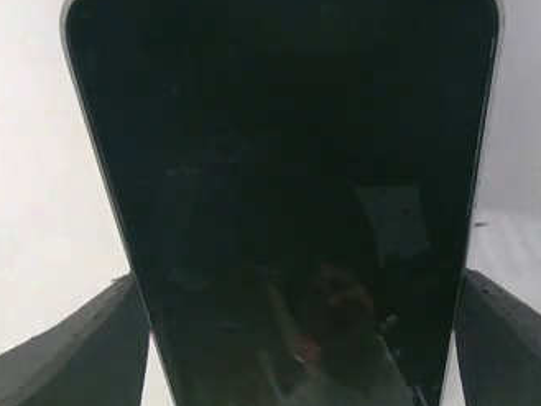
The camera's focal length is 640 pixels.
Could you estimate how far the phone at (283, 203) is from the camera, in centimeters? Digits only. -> 12.2
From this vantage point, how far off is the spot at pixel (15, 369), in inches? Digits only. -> 3.7
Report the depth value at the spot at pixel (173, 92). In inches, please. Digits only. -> 4.3
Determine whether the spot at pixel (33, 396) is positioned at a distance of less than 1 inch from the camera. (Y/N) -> N
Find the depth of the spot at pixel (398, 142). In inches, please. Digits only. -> 4.4
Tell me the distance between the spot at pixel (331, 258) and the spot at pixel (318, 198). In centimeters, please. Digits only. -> 1.5
